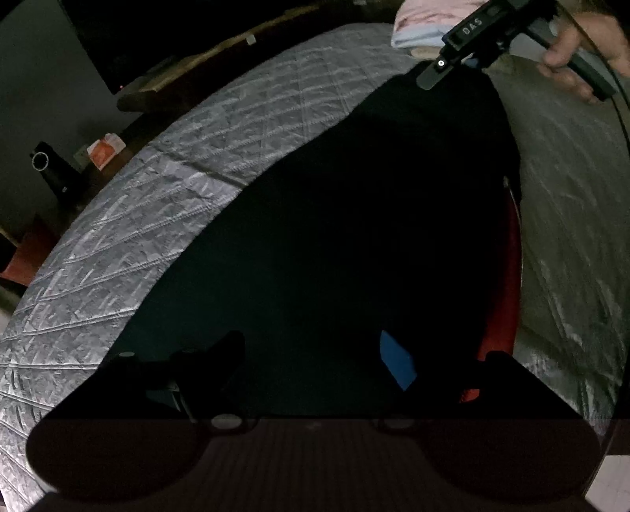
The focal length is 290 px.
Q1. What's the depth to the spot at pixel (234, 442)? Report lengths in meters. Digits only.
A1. 0.053

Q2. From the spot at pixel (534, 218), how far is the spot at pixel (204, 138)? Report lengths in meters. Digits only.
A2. 0.343

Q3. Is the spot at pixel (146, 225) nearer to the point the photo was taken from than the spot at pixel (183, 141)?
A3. Yes.

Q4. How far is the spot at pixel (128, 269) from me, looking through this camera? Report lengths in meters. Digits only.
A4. 0.226

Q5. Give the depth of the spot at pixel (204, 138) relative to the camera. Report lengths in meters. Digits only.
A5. 0.311

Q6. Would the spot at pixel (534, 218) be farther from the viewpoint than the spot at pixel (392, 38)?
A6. No.

